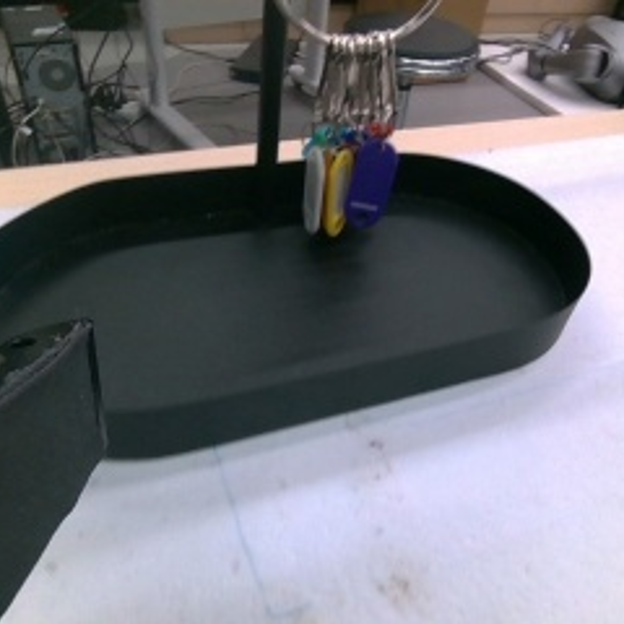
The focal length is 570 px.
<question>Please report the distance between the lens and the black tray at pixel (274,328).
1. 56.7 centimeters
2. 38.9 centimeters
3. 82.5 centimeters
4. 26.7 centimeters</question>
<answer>4. 26.7 centimeters</answer>
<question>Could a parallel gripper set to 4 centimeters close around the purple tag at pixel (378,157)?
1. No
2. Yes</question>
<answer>2. Yes</answer>
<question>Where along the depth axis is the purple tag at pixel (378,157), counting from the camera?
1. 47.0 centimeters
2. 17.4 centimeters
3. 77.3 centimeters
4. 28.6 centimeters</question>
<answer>4. 28.6 centimeters</answer>
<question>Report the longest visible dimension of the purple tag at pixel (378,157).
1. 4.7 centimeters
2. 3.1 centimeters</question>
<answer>1. 4.7 centimeters</answer>
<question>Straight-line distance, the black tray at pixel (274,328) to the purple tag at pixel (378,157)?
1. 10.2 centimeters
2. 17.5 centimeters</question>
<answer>1. 10.2 centimeters</answer>
